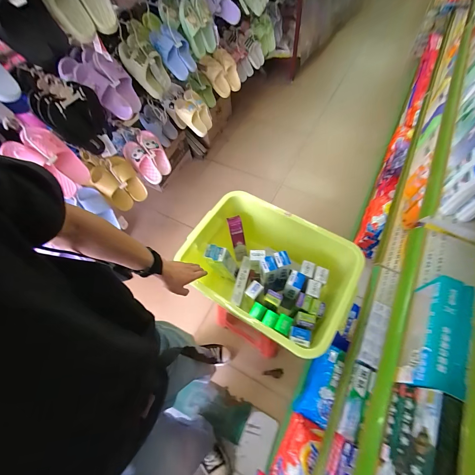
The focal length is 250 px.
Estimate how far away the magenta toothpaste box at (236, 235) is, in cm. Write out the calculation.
Endpoints: (232, 216), (242, 259)
Actual span ~ 17.1 cm
Span in the image = sqrt((242 - 232)**2 + (259 - 216)**2) = 44 px
Distance = focal length * actual span / span in the image = 250 * 17.1 / 44 = 97.2 cm
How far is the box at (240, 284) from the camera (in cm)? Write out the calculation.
Endpoints: (248, 257), (235, 305)
Actual span ~ 19.0 cm
Span in the image = sqrt((248 - 235)**2 + (305 - 257)**2) = 50 px
Distance = focal length * actual span / span in the image = 250 * 19.0 / 50 = 95.0 cm
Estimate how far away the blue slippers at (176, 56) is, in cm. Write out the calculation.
Endpoints: (160, 26), (189, 75)
Actual span ~ 28.1 cm
Span in the image = sqrt((189 - 160)**2 + (75 - 26)**2) = 57 px
Distance = focal length * actual span / span in the image = 250 * 28.1 / 57 = 123.2 cm
